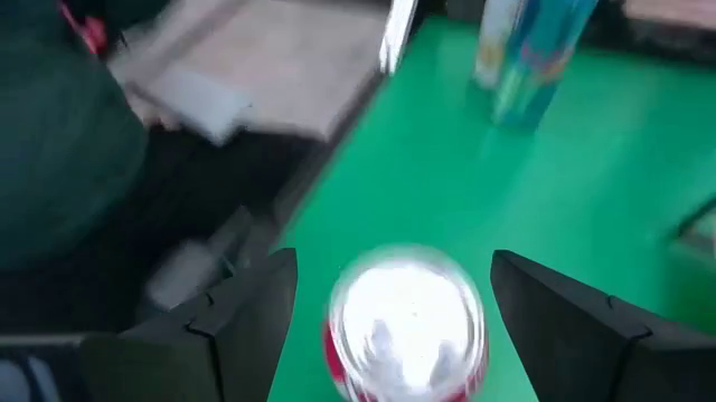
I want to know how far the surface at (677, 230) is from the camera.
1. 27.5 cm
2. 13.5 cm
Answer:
1. 27.5 cm
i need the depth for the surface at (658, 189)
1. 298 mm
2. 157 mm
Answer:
1. 298 mm
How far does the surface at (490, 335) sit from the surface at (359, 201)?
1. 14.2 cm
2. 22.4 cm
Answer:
1. 14.2 cm
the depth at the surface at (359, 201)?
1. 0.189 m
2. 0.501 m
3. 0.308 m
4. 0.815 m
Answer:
3. 0.308 m
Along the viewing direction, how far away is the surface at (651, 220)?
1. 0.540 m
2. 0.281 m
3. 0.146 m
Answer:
2. 0.281 m
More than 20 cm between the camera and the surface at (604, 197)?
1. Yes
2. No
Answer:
1. Yes
